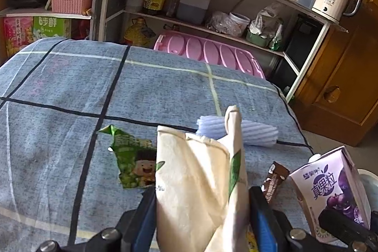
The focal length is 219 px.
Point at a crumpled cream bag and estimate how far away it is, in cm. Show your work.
Position in the image: (202, 192)
Edge pixels: (156, 194), (248, 193)
Size in pixels = sqrt((248 - 156)**2 + (194 - 193)**2) = 92 px
Physical size ~ 4.5 cm
Depth = focal length * physical size / size in pixels = 219 * 4.5 / 92 = 10.7 cm
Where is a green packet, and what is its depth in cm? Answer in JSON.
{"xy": [134, 161], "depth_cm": 20.9}
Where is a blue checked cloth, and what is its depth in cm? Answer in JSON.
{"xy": [28, 145], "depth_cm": 18.9}
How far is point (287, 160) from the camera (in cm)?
29.5
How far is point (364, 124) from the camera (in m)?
1.303
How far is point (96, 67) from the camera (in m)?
0.333
